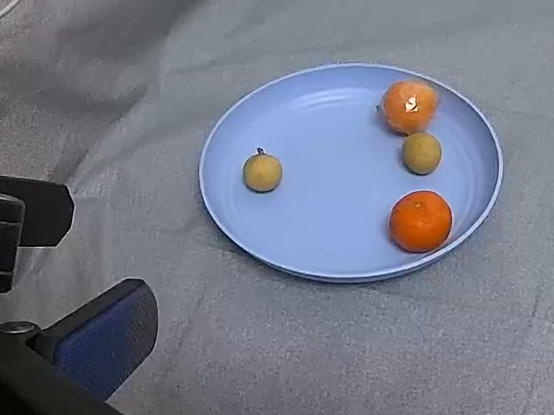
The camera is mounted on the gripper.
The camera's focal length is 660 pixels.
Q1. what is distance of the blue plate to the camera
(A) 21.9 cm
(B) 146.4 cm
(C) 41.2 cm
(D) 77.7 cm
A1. C

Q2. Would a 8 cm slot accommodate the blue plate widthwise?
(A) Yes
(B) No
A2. B

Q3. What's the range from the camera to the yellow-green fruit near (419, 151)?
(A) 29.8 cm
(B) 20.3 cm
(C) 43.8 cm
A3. C

